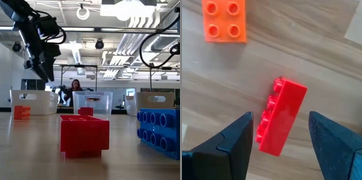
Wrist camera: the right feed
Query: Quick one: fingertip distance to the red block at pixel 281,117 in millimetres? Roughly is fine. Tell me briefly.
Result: That's about 24 millimeters.
